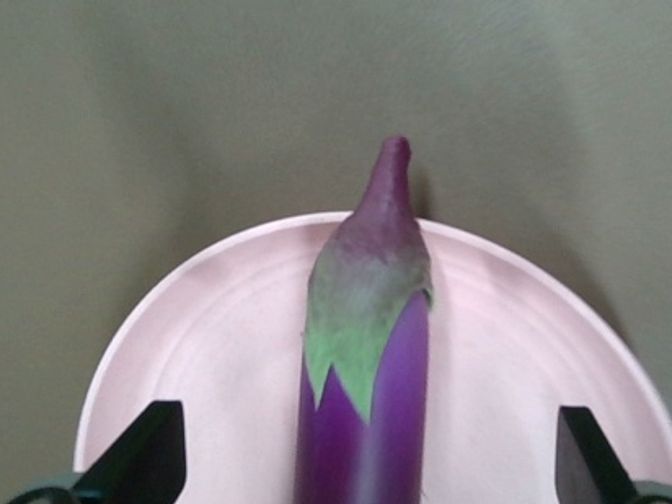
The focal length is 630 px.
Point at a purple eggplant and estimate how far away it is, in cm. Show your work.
Pixel: (364, 367)
Edge pixels: (303, 359), (427, 368)
Span in pixels = √((427 − 303)² + (368 − 359)²) = 124 px
True span ≈ 3.2 cm
Depth = focal length × true span / span in pixels = 630 × 3.2 / 124 = 16.3 cm
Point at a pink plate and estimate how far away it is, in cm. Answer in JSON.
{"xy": [212, 341], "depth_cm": 21.5}
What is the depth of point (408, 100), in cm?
20.9
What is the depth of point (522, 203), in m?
0.20
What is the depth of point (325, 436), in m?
0.16
